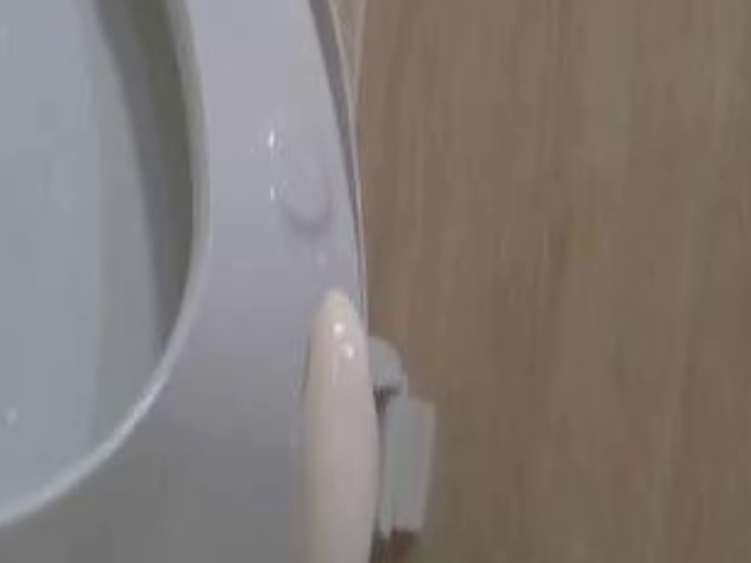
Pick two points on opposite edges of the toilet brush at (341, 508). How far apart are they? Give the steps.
Real size ≈ 1.7 cm
Edges: (298, 506), (376, 510)
Size in the image = √((376 - 298)² + (510 - 506)²) = 78 px
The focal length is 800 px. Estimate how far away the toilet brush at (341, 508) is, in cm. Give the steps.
Depth = focal length · real size / size in the image = 800 · 1.7 / 78 = 17.4 cm
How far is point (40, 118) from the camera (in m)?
0.373
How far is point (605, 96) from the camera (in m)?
0.678
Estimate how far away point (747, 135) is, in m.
0.579
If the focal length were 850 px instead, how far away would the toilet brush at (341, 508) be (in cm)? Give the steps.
Depth = focal length · real size / size in the image = 850 · 1.7 / 78 = 18.5 cm
